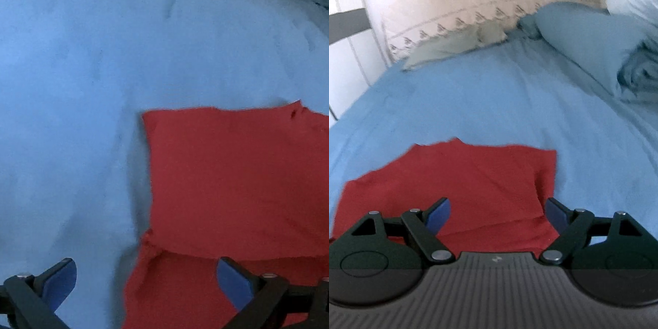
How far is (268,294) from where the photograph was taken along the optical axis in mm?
81

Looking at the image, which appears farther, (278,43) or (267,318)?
(278,43)

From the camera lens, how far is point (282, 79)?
397 millimetres

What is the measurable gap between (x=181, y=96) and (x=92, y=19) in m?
0.280

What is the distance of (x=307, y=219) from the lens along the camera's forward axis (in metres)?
0.234

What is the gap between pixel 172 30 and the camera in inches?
17.74

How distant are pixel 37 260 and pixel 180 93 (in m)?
0.248

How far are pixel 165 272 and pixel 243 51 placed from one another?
393 millimetres

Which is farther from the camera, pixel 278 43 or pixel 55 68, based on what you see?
pixel 278 43

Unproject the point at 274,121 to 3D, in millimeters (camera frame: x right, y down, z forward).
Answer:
(136, -56, 317)

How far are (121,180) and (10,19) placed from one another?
1.563 ft

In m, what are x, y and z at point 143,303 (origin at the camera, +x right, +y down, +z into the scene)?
(-0.015, 0.099, 0.178)

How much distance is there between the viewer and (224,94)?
1.126 feet

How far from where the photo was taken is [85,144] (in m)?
0.266

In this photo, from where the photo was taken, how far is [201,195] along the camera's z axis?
23.8 centimetres

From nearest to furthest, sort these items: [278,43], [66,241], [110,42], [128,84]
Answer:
[66,241]
[128,84]
[110,42]
[278,43]

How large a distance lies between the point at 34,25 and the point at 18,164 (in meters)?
0.347

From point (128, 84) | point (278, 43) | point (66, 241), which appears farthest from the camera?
point (278, 43)

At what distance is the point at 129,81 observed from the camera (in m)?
0.337

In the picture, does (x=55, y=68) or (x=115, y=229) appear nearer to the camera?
(x=115, y=229)

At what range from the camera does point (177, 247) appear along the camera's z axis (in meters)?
0.206

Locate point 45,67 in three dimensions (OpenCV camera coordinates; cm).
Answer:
(-16.6, -14.4, 34.7)

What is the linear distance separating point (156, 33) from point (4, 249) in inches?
15.81
